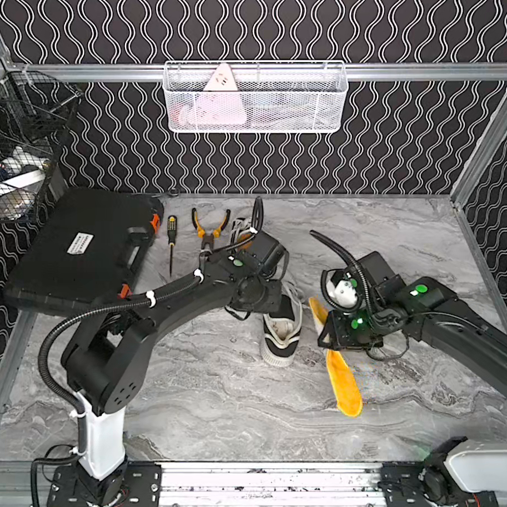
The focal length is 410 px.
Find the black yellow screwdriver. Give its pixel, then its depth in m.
(172, 220), 1.135 m
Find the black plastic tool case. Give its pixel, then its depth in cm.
(83, 256), 102.0 cm
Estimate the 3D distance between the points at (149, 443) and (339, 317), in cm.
44.8
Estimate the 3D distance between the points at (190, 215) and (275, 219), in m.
0.240
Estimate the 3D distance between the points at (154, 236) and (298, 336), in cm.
47.4
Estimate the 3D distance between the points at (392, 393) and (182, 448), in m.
0.446
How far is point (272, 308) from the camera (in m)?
0.813
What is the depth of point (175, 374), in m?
0.896
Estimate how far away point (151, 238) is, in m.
1.100
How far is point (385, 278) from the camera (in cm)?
64.3
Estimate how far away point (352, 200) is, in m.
1.230
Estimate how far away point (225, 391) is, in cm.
87.3
